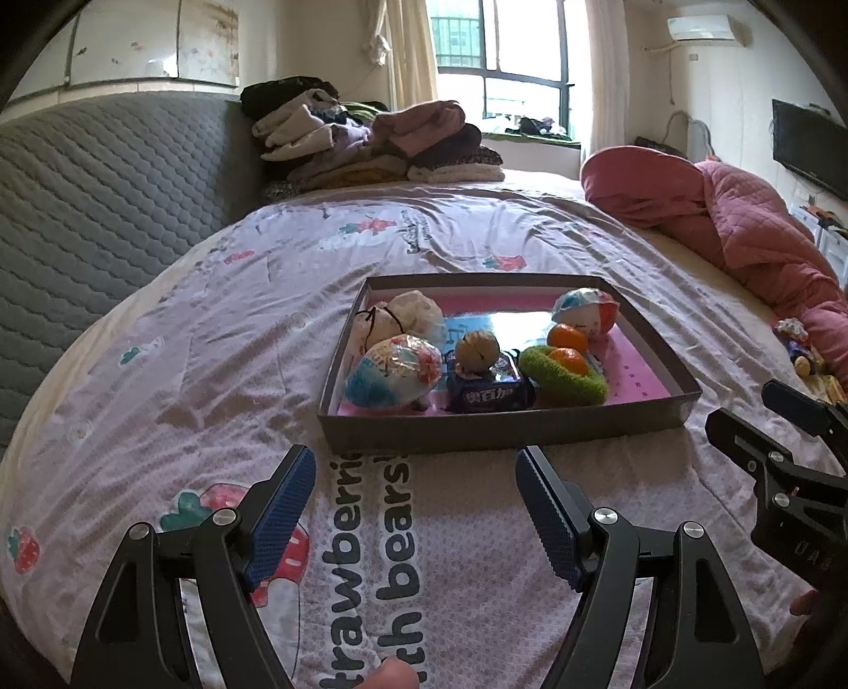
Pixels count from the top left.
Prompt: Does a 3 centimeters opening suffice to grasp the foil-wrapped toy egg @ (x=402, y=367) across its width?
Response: no

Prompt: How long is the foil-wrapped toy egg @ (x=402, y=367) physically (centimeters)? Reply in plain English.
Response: Based on the photo, the length of the foil-wrapped toy egg @ (x=402, y=367) is estimated at 7.2 centimeters.

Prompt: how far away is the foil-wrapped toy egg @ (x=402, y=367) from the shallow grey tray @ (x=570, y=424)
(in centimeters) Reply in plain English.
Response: The 3D distance between the shallow grey tray @ (x=570, y=424) and the foil-wrapped toy egg @ (x=402, y=367) comes to 12.0 centimeters.

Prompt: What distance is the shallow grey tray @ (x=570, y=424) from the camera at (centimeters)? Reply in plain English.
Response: The shallow grey tray @ (x=570, y=424) lies at roughly 20.1 centimeters from the camera.

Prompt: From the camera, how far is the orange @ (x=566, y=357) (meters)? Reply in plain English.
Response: The distance between the lens and the orange @ (x=566, y=357) is 0.226 meters.

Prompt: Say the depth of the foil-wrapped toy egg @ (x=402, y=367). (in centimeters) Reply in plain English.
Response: In camera coordinates, the foil-wrapped toy egg @ (x=402, y=367) has a depth of 21.5 centimeters.

